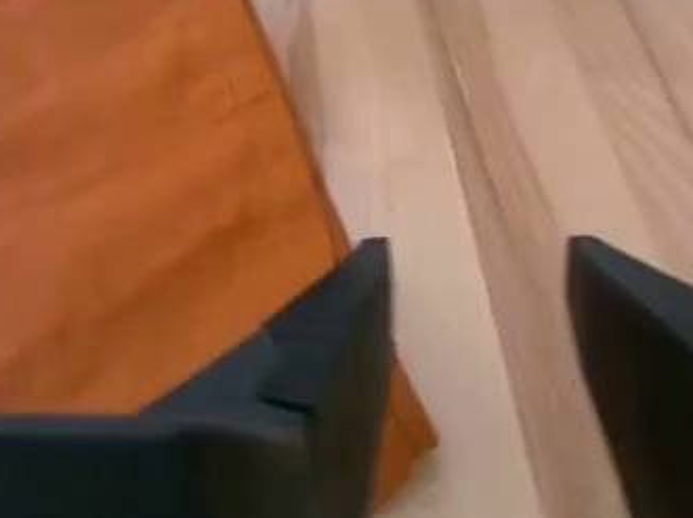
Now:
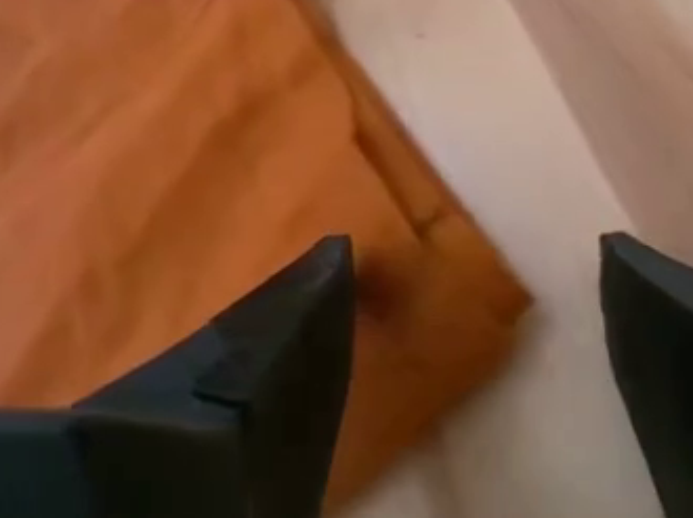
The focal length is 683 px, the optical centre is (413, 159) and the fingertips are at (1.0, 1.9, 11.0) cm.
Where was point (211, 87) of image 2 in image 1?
[214, 194]
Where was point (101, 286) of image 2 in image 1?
[72, 336]
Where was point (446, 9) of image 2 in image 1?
[415, 193]
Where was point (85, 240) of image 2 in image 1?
[65, 289]
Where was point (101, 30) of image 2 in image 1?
[111, 98]
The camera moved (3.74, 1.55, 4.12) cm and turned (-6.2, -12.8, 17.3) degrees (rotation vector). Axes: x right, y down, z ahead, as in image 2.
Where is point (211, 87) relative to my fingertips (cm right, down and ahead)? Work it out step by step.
Same point in image 1: (214, 194)
Lens distortion: small
With the camera's turn undone = (214, 194) rotated by (6.2, 12.8, -17.3) degrees = (378, 154)
Disparity in x = 378 - 211 = 167 px
Pixels from centre = 378 - 413 = -35 px
Depth = (focal length * move right - pixels from centre * move ahead) / disparity = (683 * 3.74 - (-35) * 4.12) / 167 = (2554.42 - (-144.2)) / 167 = 2698.62 / 167 = 16.2 cm
Right of the camera = (x - centre x) * depth / focal length = (211 - 413) * 16.2 / 683 = -4.8 cm
Down from the camera = (y - centre y) * depth / focal length = (87 - 159) * 16.2 / 683 = -1.7 cm
From the fingertips = (right, down, depth) - fingertips = (-4.8, -1.7, 16.2) - (1.0, 1.9, 11.0) = (-5.8, -3.6, 5.2) cm
Would closing now pinch that exact spot? no
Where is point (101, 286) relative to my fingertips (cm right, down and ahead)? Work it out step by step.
Same point in image 1: (72, 336)
Lens distortion: small
With the camera's turn undone = (72, 336) rotated by (6.2, 12.8, -17.3) degrees = (300, 312)
Disparity in x = 300 - 101 = 199 px
Pixels from centre = 300 - 413 = -113 px
Depth = (focal length * move right - pixels from centre * move ahead) / disparity = (683 * 3.74 - (-113) * 4.12) / 199 = (2554.42 - (-465.56)) / 199 = 3019.98 / 199 = 15.2 cm
Right of the camera = (x - centre x) * depth / focal length = (101 - 413) * 15.2 / 683 = -6.9 cm
Down from the camera = (y - centre y) * depth / focal length = (286 - 159) * 15.2 / 683 = 2.8 cm
From the fingertips = (right, down, depth) - fingertips = (-6.9, 2.8, 15.2) - (1.0, 1.9, 11.0) = (-7.9, 0.9, 4.2) cm
Would closing now pinch that exact spot? no
